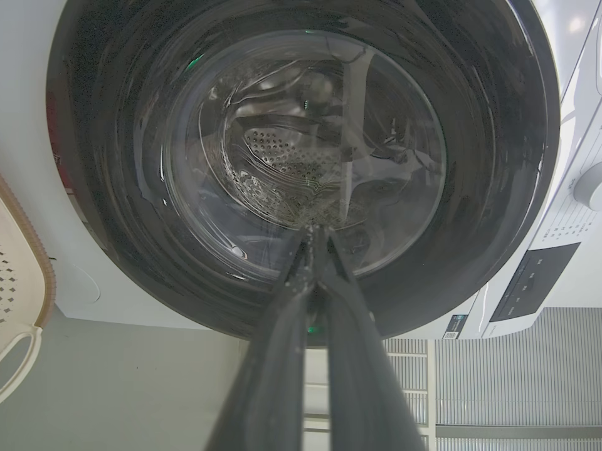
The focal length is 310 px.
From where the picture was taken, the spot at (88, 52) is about 0.28 metres away.
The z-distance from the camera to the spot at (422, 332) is 0.50 metres.
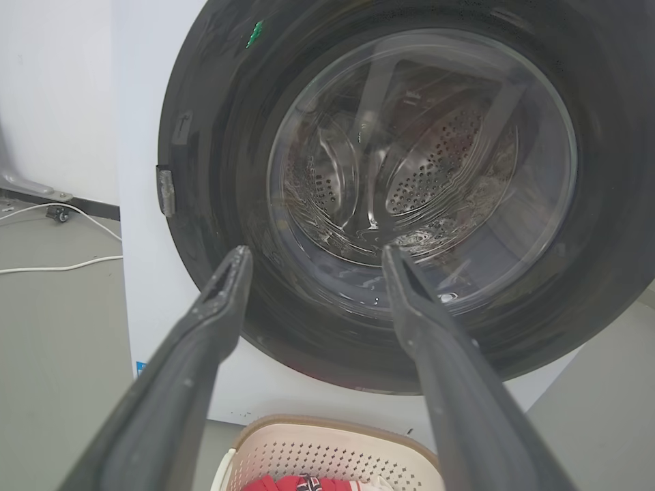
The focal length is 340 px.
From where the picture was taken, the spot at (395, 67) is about 0.31 metres away.
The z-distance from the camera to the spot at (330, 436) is 0.50 metres.
